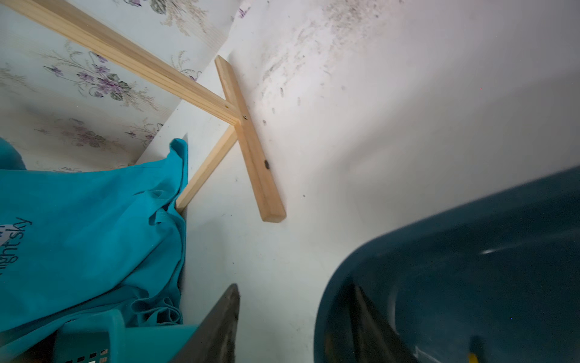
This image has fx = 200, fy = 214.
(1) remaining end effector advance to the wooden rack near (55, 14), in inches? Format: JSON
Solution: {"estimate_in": 3.9}
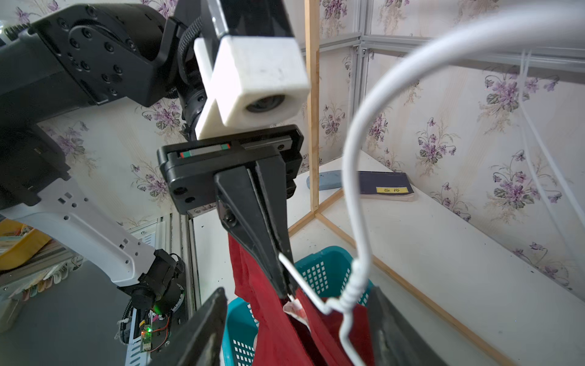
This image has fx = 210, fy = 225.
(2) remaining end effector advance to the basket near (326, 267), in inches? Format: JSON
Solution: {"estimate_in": 9.8}
